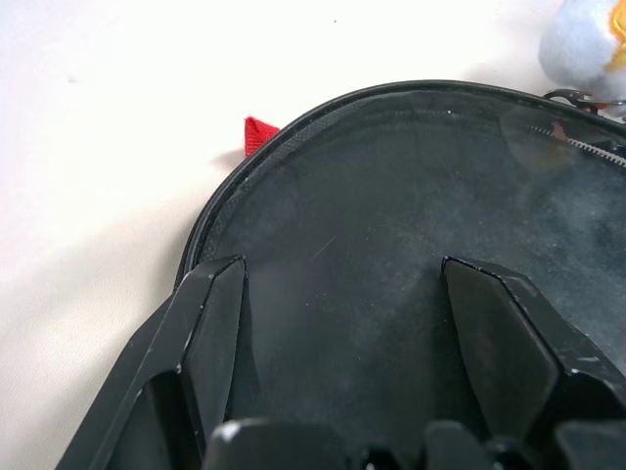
point x=109, y=275 range from camera:
4.6 inches
depth to point x=328, y=404:
3.5 inches
depth at point x=353, y=223:
4.6 inches
range to point x=588, y=99:
5.9 inches
depth of point x=422, y=135:
5.4 inches
viewer distance to point x=151, y=217:
5.1 inches
point x=402, y=178 depth estimate:
5.0 inches
